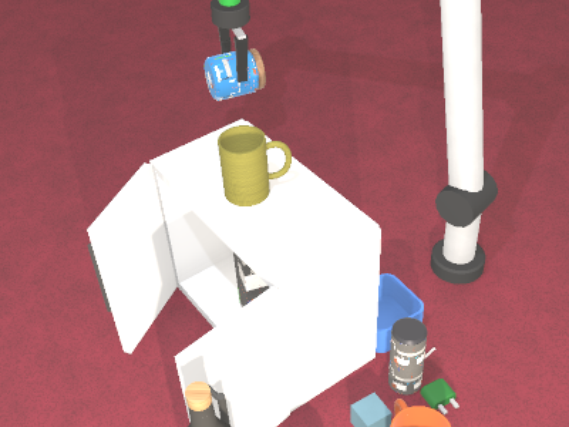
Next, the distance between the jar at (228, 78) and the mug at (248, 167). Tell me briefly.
They're about 0.47 meters apart.
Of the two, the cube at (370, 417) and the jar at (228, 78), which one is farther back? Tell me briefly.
the jar
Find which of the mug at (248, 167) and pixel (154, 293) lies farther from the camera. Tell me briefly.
Pixel (154, 293) sits farther back.
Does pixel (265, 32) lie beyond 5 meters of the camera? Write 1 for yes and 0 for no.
0
